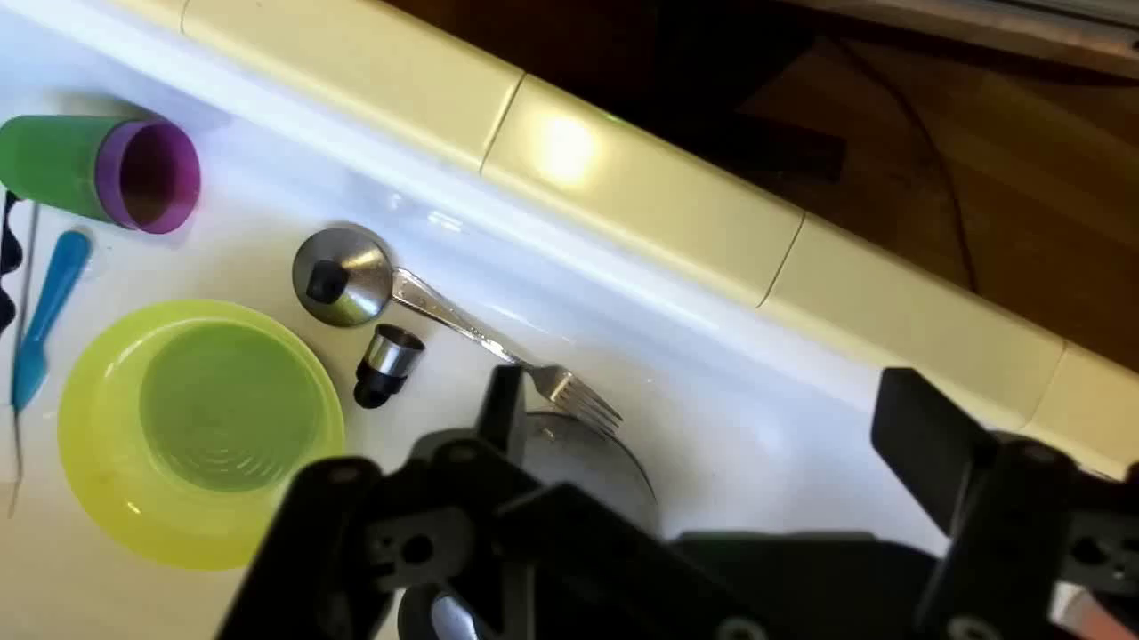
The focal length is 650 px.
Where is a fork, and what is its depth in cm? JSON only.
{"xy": [559, 385], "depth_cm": 50.1}
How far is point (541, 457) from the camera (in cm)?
43.6
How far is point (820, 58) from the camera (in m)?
1.227
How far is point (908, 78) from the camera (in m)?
1.235
